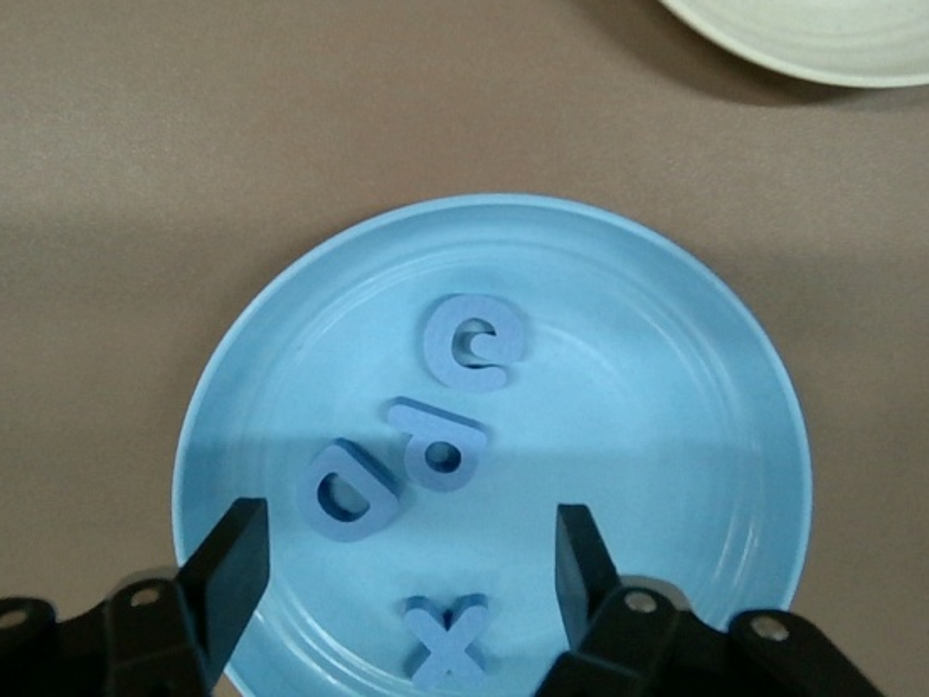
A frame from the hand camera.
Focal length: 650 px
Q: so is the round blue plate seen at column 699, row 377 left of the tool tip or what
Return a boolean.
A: false
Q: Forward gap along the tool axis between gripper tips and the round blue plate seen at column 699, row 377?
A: 5.2cm
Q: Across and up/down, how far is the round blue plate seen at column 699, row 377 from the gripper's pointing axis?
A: right by 9.1cm, then up by 3.2cm
